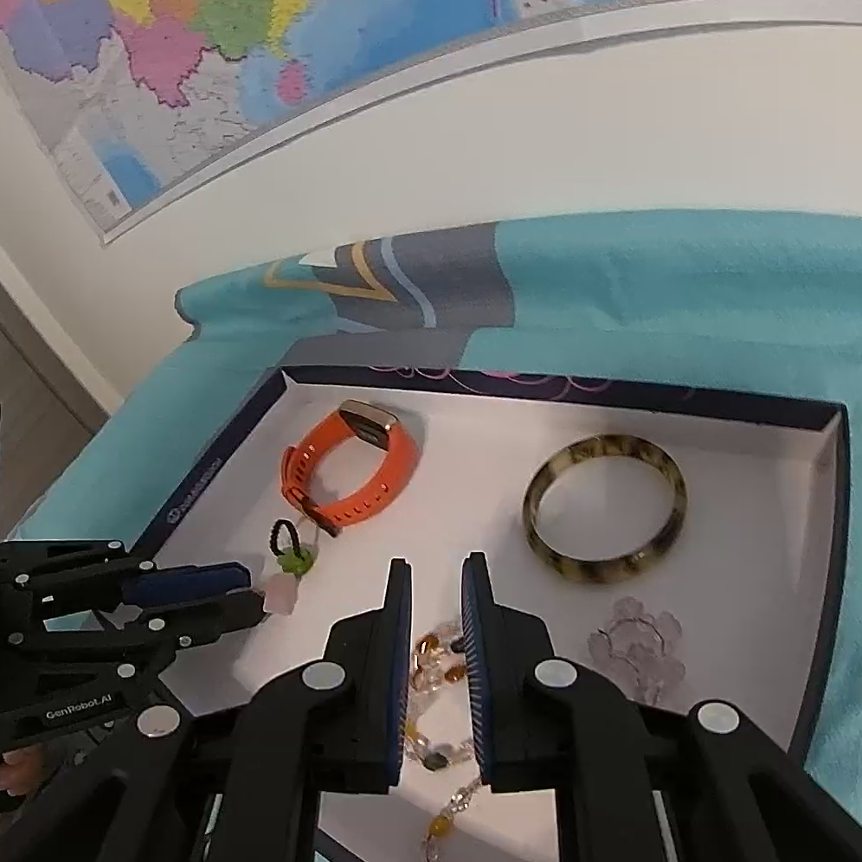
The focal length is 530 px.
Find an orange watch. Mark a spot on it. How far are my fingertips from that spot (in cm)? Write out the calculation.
Where the fingertips would meet: pixel (434, 589), depth ~ 12.9 cm
Orange watch: pixel (375, 426), depth ~ 25.1 cm
Forward = object depth - fingertip depth = 25.1 - 12.9 = 12.2 cm
Right of the fingertips ~ -2.7 cm
Down from the fingertips ~ -4.5 cm
Distance = sqrt(forward**2 + right**2 + down**2) = sqrt(12.2**2 + (-2.7)**2 + (-4.5)**2) = 13.3 cm
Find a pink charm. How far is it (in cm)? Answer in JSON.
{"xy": [279, 594], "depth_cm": 22.5}
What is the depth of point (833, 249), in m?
0.183
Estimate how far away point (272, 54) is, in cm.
27.7
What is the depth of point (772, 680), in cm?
12.2
